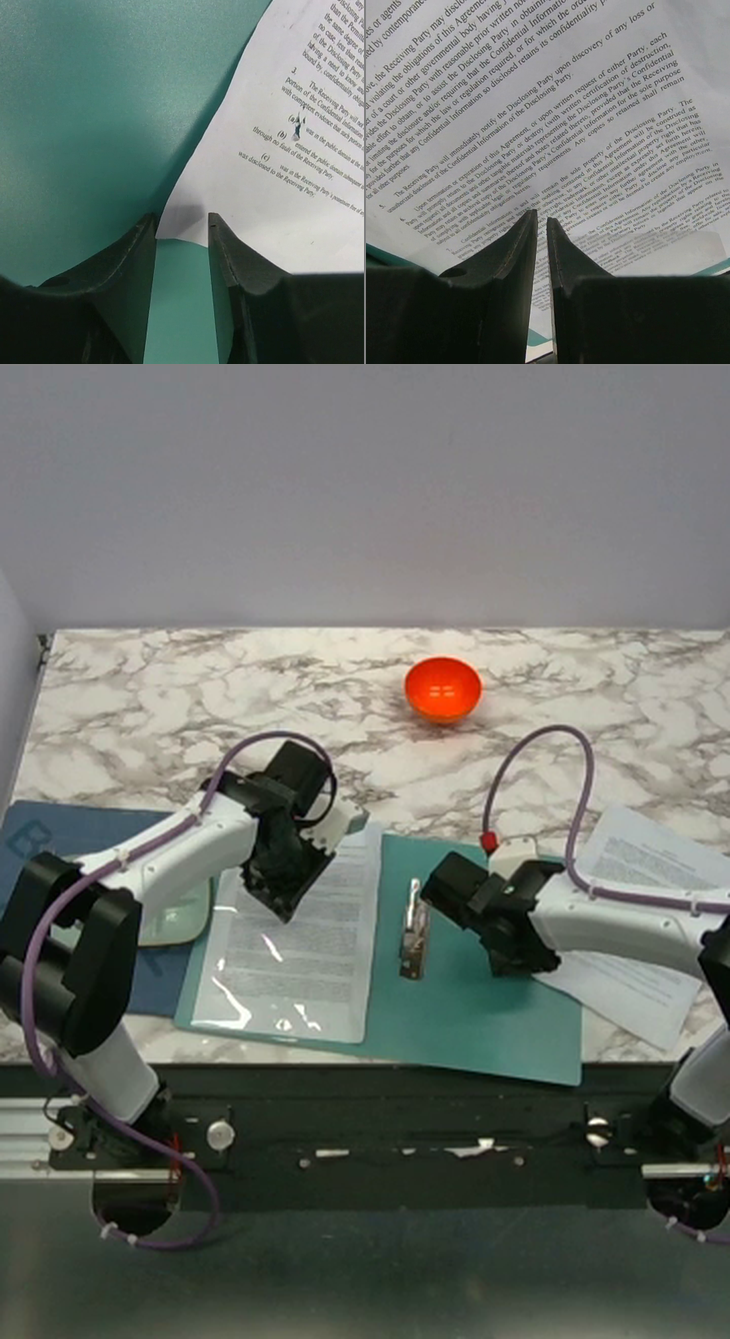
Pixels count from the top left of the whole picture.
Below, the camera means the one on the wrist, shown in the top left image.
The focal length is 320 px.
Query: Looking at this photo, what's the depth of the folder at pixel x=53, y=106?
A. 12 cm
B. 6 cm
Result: A
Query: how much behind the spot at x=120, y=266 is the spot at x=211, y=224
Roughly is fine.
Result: 4 cm
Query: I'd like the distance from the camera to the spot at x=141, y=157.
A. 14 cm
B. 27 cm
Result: A
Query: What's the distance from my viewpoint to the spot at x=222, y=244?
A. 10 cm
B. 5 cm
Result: A
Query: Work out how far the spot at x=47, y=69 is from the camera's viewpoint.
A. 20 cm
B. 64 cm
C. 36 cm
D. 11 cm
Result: D
